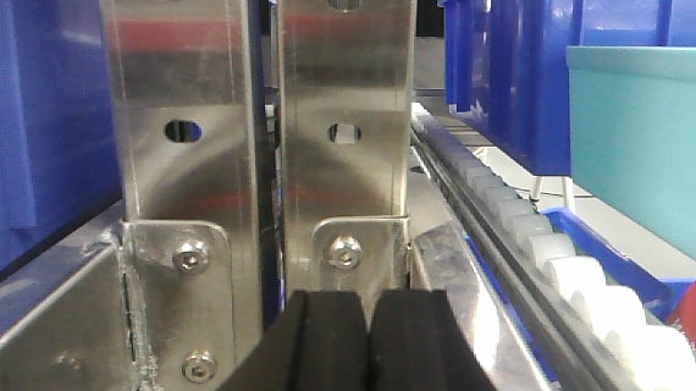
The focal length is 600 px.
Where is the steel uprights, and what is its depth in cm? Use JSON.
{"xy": [348, 75], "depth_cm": 22.3}
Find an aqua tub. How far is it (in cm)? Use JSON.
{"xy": [664, 136], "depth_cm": 31.5}
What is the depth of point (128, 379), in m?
0.25
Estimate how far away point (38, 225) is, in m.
0.26
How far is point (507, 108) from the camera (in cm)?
54.4
